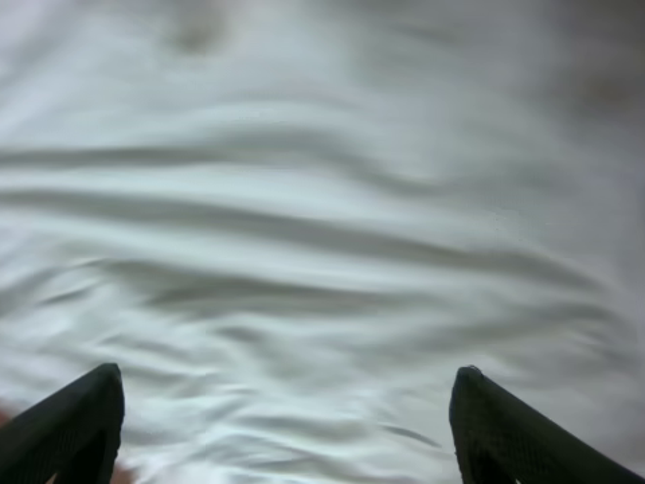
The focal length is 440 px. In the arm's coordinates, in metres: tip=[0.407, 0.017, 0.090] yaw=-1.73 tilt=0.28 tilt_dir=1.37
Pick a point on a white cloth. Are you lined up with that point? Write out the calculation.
White cloth: at (298, 202)
Spot straight below the gripper: (355, 230)
Error right in the picture ≈ -0.024 m
Error up in the picture ≈ 0.009 m
Picture right, in the arm's axes = (cos(yaw), sin(yaw)) = (cos(-1.73), sin(-1.73)) = (-0.159, -0.987)
Picture up, in the arm's axes = (-sin(yaw), cos(yaw)) = (0.987, -0.159)
Move = error right * picture right + error up * picture up = -0.024 * (-0.159, -0.987) + 0.009 * (0.987, -0.159) = (0.013, 0.022) m
Goal = tip + move = (0.407, 0.017) + (0.013, 0.022) = (0.420, 0.039) m
Length of the move = sqrt(0.013^2 + 0.022^2) = 0.026 m
Lined up (within 0.02 m)? 0.026 >= 0.02, so no
